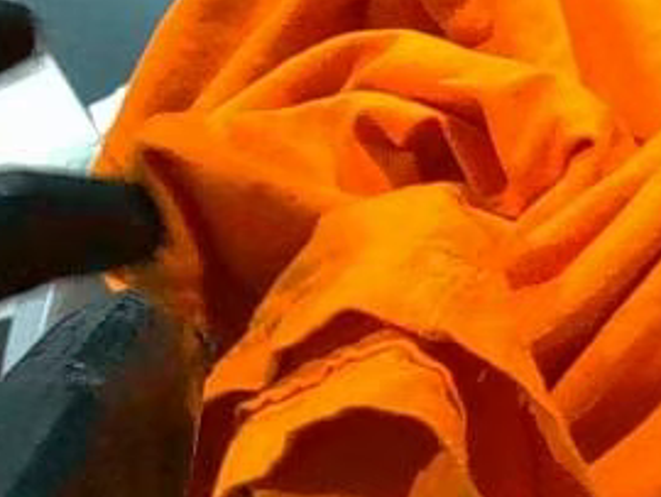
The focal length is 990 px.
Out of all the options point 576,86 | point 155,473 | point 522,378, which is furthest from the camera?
point 576,86

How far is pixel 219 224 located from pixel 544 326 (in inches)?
3.28

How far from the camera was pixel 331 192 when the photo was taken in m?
0.237

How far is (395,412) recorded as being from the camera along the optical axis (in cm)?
16.2

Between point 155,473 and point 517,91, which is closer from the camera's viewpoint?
point 155,473

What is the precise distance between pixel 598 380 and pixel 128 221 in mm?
108

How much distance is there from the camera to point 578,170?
8.51 inches

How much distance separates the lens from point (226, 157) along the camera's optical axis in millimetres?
236

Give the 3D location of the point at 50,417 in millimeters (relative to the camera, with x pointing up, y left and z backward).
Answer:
(-13, 20, -74)

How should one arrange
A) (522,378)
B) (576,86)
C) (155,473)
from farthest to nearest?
(576,86)
(522,378)
(155,473)

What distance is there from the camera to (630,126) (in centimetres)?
23.5

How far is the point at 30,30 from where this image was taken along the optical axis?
0.294 metres

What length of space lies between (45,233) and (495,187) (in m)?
0.106

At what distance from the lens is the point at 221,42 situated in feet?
0.966

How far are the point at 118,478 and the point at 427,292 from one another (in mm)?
106

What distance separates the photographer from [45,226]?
20.7 cm

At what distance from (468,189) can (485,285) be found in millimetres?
64

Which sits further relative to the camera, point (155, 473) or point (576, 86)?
point (576, 86)

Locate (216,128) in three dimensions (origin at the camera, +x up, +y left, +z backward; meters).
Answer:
(0.028, 0.027, -0.245)

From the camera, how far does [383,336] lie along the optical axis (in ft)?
0.579

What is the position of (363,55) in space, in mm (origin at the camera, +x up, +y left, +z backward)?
(51, -10, -269)

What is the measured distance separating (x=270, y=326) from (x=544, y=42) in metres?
0.123

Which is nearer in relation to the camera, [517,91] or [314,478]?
[314,478]
